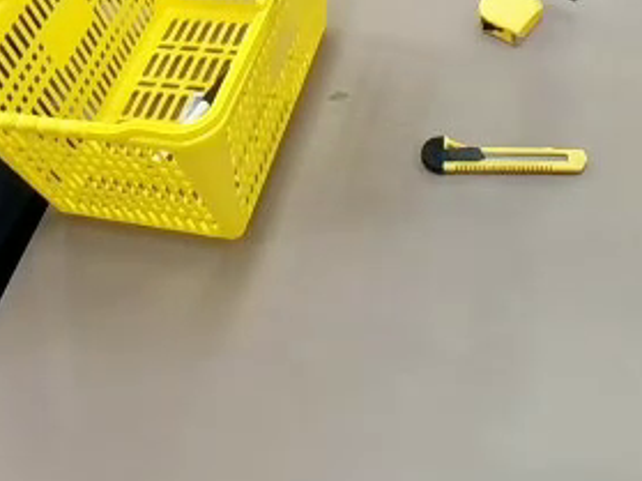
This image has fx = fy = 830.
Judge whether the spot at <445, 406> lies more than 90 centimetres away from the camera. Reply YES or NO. NO
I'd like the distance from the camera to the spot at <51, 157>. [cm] 61 centimetres
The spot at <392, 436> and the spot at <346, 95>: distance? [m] 0.34 metres
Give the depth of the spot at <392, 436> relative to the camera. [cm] 60 centimetres
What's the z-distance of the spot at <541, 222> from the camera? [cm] 68 centimetres
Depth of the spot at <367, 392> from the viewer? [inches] 25 inches
